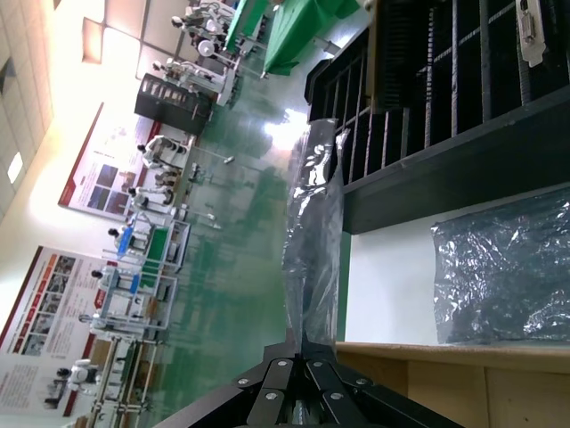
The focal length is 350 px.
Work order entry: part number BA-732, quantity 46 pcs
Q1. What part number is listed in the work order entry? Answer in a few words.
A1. Part number BA-732

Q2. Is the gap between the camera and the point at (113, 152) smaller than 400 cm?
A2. No.

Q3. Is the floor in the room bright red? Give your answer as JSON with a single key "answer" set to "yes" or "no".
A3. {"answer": "no"}

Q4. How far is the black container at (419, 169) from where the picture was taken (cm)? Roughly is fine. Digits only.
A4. 41

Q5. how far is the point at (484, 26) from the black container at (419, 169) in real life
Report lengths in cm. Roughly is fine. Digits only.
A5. 18

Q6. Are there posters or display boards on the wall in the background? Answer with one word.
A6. Yes

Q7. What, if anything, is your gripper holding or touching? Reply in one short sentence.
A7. The gripper is holding a clear, crinkled plastic bag.

